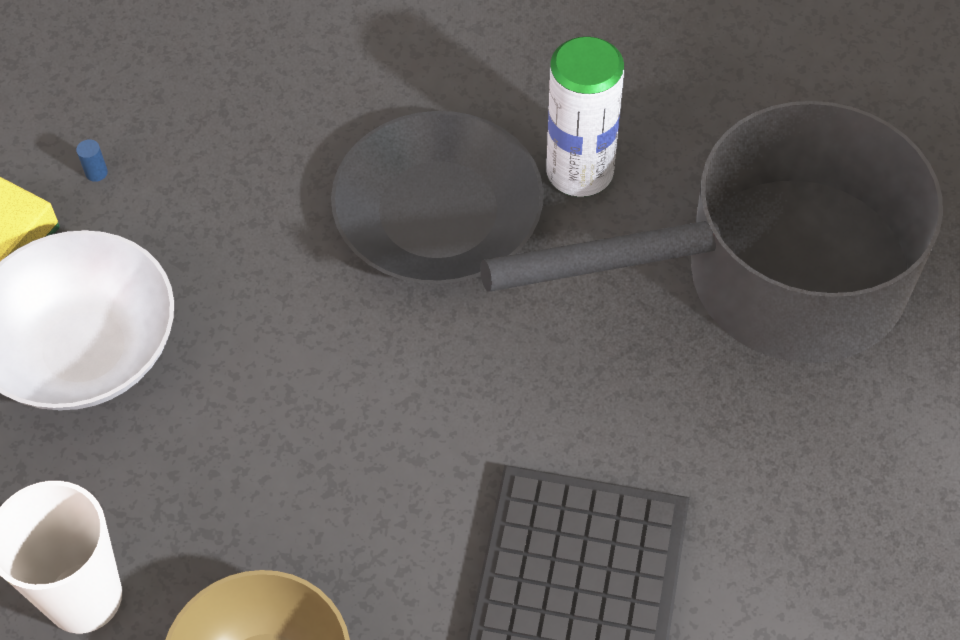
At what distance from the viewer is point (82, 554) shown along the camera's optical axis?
1.089 m

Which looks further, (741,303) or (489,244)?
(489,244)

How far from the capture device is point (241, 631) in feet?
3.503

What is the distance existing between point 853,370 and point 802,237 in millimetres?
117

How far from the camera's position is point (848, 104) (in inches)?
51.30

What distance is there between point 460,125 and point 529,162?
6.7cm

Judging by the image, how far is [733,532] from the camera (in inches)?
43.70

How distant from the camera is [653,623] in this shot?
1059mm

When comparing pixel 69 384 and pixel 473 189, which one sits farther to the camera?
pixel 473 189

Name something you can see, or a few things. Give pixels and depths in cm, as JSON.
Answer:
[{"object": "bowl", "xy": [80, 319], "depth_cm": 120.1}, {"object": "can", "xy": [583, 115], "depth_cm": 116.7}]

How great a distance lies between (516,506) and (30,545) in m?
0.323

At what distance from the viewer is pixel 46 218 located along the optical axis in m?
1.226

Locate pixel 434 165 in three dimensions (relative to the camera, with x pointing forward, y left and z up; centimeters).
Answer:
(127.1, 3.6, 12.2)

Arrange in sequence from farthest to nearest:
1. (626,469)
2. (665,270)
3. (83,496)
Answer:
1. (665,270)
2. (626,469)
3. (83,496)

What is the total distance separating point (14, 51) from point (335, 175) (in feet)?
1.031

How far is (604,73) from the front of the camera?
1.150m

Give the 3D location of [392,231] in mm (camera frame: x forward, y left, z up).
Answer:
(1239, 67, 68)

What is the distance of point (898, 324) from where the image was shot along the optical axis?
119.5cm
